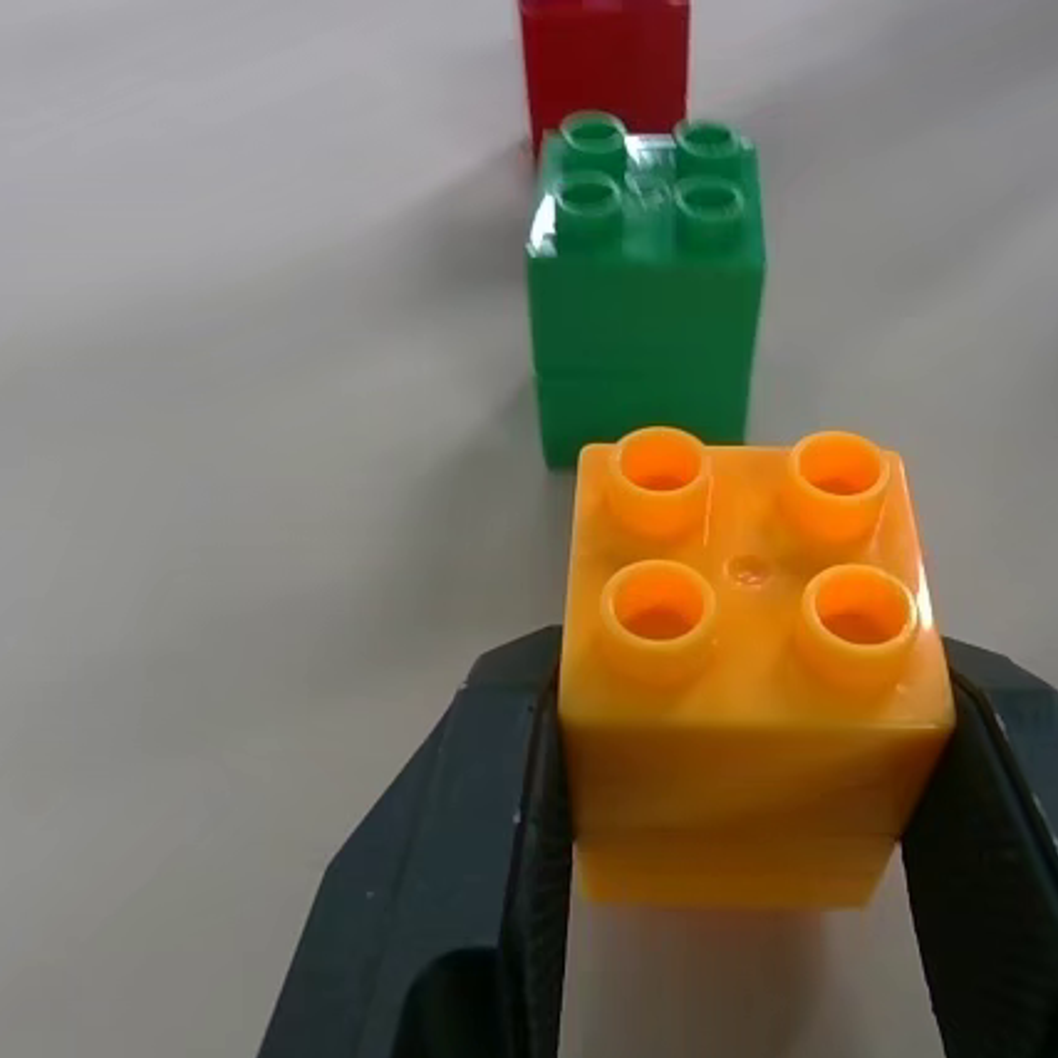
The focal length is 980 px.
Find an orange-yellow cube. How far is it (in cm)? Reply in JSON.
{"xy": [739, 672], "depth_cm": 7.9}
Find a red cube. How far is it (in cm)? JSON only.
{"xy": [603, 65], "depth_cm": 18.5}
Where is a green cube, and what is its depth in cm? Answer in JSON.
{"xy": [640, 298], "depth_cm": 13.0}
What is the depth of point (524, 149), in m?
0.212
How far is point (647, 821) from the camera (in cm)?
8.8
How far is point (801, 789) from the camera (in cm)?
8.3
